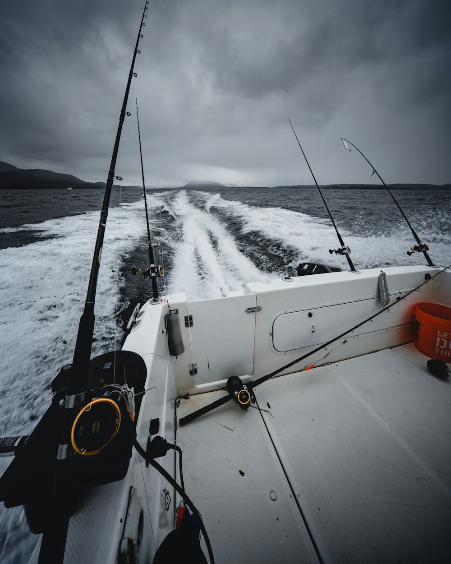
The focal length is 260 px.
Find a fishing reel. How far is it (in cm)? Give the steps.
Position in the image: (240, 392)
Edges: (229, 378), (249, 405)
Span in the image = sqrt((249 - 229)**2 + (405 - 378)**2) = 34 px
Real span ~ 12.8 cm
Distance from the camera = focal length * real span / span in the image = 260 * 12.8 / 34 = 97.9 cm
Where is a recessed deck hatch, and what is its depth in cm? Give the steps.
Position in the image: (333, 322)
Edges: (272, 334), (416, 300)
Span in the image = sqrt((416 - 272)**2 + (334 - 300)**2) = 148 px
Real span ~ 63.9 cm
Distance from the camera = focal length * real span / span in the image = 260 * 63.9 / 148 = 112.3 cm
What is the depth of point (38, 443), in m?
0.447
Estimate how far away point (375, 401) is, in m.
1.012
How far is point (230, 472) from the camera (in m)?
0.815
